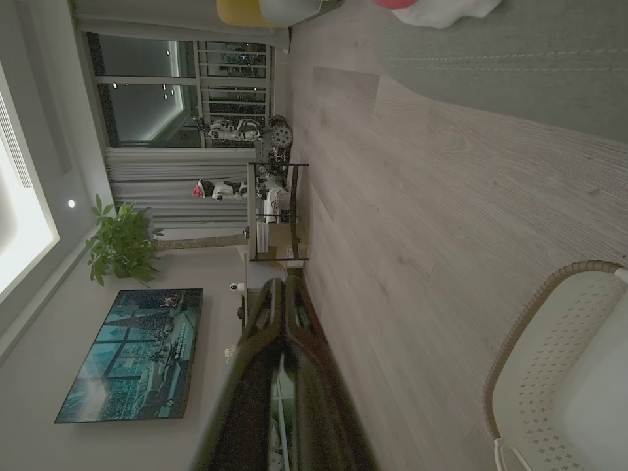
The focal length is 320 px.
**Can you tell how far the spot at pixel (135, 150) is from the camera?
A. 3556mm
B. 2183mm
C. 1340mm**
A

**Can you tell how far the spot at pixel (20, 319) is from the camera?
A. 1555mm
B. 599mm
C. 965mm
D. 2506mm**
D

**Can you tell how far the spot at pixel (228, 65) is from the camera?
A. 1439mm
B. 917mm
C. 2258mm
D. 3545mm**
D

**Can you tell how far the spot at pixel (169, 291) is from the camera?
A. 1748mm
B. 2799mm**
B

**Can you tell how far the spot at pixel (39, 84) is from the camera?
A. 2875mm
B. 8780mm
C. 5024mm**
A

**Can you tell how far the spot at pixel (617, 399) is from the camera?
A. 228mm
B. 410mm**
B

